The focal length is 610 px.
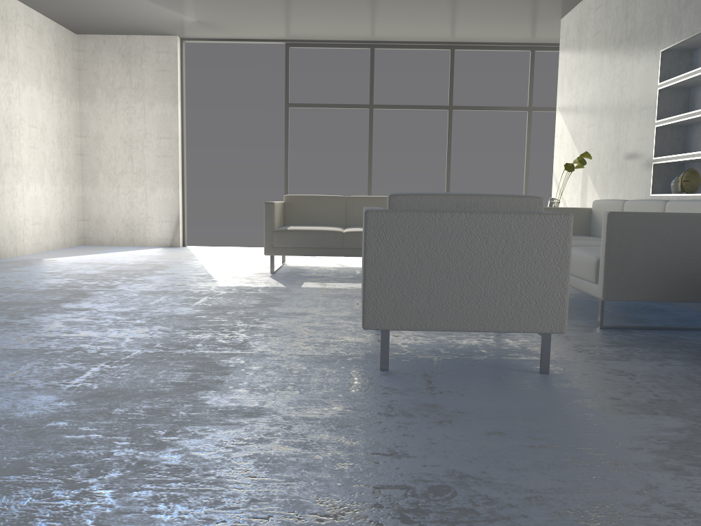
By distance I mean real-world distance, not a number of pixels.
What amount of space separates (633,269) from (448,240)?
4.29 ft

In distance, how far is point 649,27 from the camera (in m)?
4.32

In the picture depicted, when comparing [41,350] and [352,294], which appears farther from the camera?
[352,294]

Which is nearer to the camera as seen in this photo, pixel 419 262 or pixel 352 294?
pixel 419 262

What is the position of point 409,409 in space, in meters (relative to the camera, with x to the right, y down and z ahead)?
(0.18, 0.44, 1.84)

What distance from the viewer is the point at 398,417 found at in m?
1.77

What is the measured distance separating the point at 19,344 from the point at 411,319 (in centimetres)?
164

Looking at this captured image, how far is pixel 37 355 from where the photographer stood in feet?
7.82

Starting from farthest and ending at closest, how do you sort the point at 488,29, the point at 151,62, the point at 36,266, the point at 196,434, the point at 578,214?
the point at 151,62 → the point at 488,29 → the point at 36,266 → the point at 578,214 → the point at 196,434

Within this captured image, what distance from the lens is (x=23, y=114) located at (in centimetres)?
608

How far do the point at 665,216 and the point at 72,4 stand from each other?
578cm

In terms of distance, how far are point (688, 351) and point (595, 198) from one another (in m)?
2.85

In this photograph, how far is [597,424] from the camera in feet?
5.71

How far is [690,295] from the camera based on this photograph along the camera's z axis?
2.98m

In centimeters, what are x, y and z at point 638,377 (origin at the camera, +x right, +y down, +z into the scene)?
(106, 42, 223)

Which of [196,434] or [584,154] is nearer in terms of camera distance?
[196,434]

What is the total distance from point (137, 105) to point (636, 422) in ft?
22.5

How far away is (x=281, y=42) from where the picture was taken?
23.9 ft

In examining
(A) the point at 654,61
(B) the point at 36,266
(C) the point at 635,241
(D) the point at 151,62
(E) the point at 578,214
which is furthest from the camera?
(D) the point at 151,62

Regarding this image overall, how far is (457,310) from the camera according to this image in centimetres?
221

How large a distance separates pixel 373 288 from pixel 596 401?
0.83m

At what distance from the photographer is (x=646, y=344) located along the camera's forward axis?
8.98 feet

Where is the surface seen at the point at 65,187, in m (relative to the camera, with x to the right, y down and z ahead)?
(-3.27, -0.87, 6.97)
